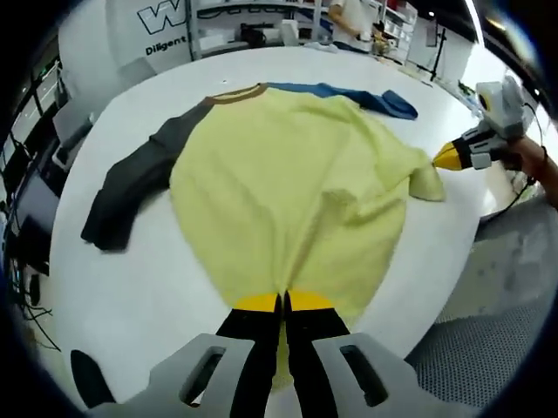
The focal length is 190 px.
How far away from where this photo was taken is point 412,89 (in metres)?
0.518

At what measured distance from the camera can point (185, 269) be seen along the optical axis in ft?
0.446

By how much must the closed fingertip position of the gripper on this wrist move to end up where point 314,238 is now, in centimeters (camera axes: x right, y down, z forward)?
(2.6, -2.9, 1.3)

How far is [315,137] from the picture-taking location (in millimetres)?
230

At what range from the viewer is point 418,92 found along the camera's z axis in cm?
50.9

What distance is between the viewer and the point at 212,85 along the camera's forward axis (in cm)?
36.1

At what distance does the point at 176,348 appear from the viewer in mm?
97

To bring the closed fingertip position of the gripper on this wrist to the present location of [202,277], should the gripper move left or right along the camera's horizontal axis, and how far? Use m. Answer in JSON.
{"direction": "left", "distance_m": 0.063}

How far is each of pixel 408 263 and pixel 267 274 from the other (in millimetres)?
132

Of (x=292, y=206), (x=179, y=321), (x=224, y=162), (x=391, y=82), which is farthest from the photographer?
(x=391, y=82)

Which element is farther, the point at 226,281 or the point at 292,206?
the point at 292,206

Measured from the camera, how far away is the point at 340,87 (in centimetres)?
36.5

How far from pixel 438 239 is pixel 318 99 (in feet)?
0.985

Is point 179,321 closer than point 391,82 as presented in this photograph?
Yes

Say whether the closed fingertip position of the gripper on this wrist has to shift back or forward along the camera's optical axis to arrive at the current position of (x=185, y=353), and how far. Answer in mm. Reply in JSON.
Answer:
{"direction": "back", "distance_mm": 79}

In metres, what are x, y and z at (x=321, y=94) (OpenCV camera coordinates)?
(0.077, -0.231, 0.316)

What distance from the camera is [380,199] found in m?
0.156

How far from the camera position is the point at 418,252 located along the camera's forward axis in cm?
14.7

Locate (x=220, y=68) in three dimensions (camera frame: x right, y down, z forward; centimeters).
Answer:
(-21.5, -48.4, 47.2)

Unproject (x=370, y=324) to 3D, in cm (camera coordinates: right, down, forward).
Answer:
(6.9, 9.2, 11.4)

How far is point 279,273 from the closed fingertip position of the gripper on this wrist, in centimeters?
0.5

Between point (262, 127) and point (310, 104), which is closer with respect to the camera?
point (262, 127)

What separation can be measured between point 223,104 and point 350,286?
333 millimetres

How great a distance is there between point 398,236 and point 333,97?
26.5cm

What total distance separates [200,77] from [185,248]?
552 mm

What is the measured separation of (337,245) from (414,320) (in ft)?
0.352

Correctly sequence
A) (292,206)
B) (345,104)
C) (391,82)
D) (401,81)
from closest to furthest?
(292,206), (345,104), (391,82), (401,81)
